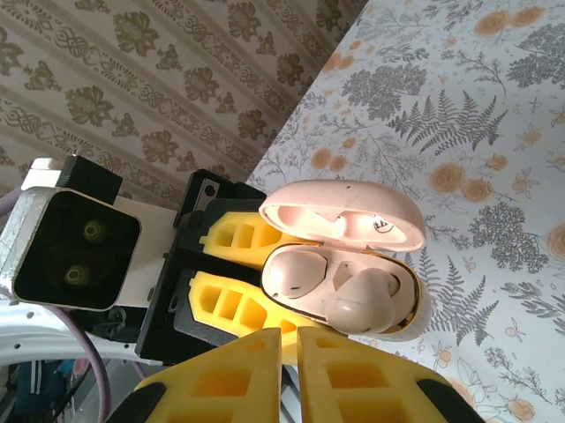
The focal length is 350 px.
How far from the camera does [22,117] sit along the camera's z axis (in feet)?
1.715

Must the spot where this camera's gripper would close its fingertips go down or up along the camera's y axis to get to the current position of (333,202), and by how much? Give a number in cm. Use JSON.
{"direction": "up", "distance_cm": 3.8}

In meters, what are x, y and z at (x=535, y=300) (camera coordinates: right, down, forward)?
(0.240, 0.085, 0.326)

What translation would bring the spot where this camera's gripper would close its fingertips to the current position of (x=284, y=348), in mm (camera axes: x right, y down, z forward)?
(-1, 10, 21)

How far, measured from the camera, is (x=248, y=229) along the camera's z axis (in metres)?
0.142

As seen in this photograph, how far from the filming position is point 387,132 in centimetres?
51.8

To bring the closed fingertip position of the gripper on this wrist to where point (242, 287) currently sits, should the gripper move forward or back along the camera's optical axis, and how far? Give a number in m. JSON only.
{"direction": "forward", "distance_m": 0.038}

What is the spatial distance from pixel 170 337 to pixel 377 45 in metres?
0.609

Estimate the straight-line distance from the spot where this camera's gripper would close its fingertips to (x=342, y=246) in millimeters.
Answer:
34

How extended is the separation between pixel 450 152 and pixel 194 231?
39.0 centimetres

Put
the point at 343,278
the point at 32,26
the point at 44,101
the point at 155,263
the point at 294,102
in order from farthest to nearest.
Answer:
the point at 294,102 > the point at 44,101 > the point at 32,26 > the point at 155,263 > the point at 343,278

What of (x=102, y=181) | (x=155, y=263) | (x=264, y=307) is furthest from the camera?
(x=155, y=263)

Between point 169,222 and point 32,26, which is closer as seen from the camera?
point 169,222

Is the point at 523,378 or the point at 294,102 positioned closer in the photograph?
the point at 523,378

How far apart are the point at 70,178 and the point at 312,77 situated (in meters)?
0.709

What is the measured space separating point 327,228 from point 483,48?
19.53 inches

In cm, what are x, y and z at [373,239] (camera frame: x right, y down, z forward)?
(2.6, 0.8, 10.3)

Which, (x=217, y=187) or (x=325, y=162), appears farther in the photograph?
(x=325, y=162)

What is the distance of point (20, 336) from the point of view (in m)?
0.326

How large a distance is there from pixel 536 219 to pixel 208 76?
1.851ft

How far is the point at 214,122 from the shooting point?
691 millimetres

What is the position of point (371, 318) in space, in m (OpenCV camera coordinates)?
(0.023, 0.028, 0.090)

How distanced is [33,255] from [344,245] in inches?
4.13

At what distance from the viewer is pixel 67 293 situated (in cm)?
12.6

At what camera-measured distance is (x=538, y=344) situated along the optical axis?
1.025 feet

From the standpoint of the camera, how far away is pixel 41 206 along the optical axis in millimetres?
119

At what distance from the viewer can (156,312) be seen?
158mm
